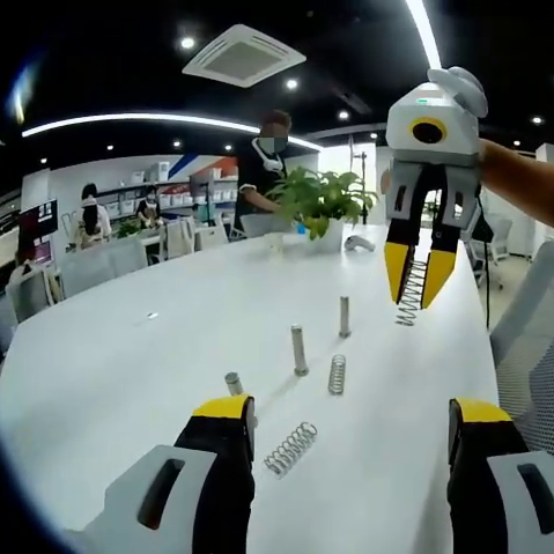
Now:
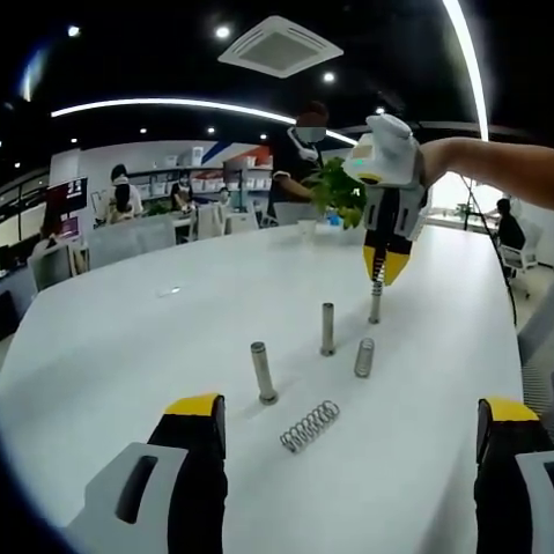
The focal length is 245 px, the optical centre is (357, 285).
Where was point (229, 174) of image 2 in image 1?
[196, 187]
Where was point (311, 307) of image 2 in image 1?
[282, 325]
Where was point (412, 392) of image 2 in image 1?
[387, 406]
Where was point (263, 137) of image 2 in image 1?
[227, 148]
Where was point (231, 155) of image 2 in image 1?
[197, 168]
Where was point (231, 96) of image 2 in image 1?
[197, 108]
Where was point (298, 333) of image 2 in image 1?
[272, 354]
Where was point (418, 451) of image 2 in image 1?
[397, 463]
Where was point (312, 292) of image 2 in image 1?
[284, 307]
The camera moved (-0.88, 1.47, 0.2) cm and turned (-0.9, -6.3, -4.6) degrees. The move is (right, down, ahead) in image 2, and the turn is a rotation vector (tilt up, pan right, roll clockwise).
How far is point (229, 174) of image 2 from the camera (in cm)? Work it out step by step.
In image 1: (196, 187)
Lens distortion: too large to triangulate
Estimated depth ≈ 339.9 cm
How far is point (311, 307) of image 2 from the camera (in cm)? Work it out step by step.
In image 1: (282, 325)
Lens distortion: small
Without the rotation = (282, 325) rotated by (0.9, 6.3, 4.6) degrees = (308, 315)
Shift in y = 315 - 307 = 8 px, too small to triangulate
Estimated depth ≈ 37.1 cm
